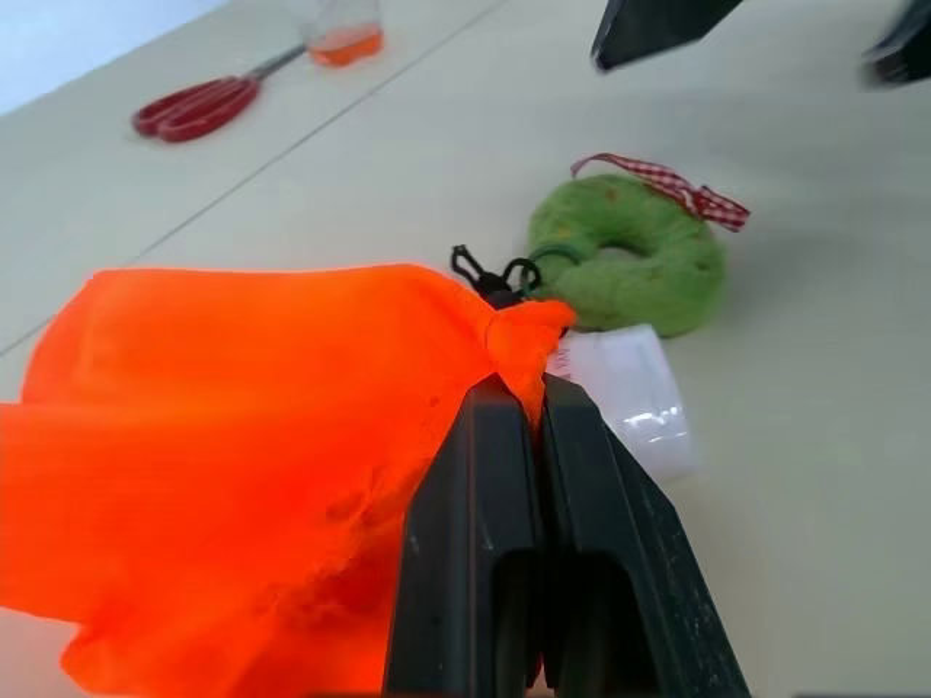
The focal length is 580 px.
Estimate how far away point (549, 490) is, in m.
0.068
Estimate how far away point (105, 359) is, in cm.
17.6
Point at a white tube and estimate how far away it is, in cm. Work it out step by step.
Pixel: (629, 402)
Edge pixels: (584, 333), (691, 444)
Size in pixels = √((691 − 584)² + (444 − 333)²) = 154 px
Physical size ≈ 3.4 cm
Distance = focal length × physical size / size in pixels = 580 × 3.4 / 154 = 12.8 cm
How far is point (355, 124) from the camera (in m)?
0.348
